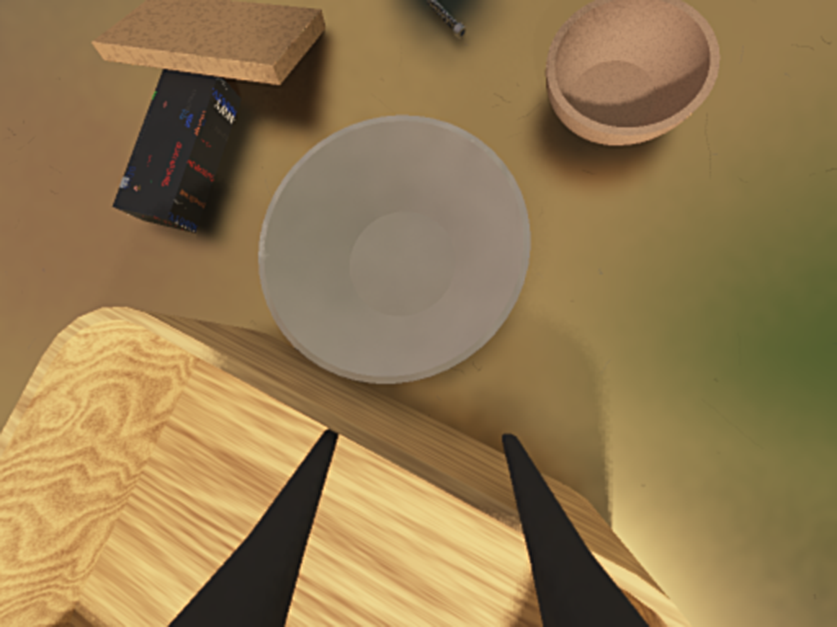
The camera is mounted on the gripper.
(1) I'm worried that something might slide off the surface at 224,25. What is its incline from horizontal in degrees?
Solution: 21
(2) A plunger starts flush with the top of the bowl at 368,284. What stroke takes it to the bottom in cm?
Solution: 3.7
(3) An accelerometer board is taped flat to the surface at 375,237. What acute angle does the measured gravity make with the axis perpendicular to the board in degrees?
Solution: 0
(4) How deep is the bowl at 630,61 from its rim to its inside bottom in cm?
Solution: 2.6
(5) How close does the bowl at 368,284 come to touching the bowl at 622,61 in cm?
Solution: 4.9
